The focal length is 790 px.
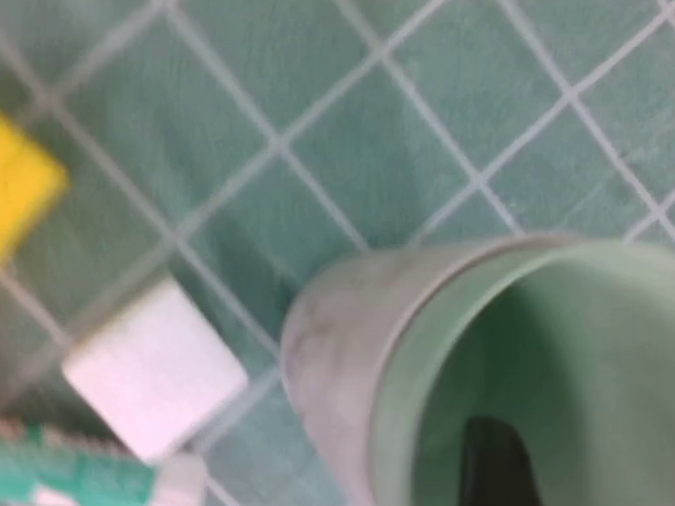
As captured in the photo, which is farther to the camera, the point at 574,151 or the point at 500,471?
the point at 574,151

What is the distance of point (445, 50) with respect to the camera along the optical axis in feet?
0.81

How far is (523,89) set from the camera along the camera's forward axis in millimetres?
255

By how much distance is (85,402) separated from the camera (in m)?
0.23

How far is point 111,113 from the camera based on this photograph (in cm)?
22.4

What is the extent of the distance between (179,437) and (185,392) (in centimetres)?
1.2

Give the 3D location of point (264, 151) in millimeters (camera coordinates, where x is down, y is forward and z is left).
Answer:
(-31, 237, 22)

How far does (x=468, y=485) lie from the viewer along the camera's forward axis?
3.62 inches

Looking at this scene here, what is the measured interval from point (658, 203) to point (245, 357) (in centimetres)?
14.7

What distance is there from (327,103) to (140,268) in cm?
7.5

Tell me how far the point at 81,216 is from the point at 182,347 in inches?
1.95

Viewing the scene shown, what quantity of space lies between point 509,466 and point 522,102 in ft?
0.59

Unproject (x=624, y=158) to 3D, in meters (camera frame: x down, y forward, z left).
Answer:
(-0.031, 0.265, -0.095)

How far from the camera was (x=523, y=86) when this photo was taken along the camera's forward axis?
0.26 metres

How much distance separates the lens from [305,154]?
0.24m

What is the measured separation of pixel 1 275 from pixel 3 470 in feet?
0.17

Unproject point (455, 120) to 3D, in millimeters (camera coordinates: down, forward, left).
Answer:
(-42, 250, -37)

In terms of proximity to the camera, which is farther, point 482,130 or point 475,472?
point 482,130

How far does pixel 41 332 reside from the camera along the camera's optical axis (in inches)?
8.89

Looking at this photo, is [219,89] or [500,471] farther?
[219,89]

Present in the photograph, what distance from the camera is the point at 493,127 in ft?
0.83
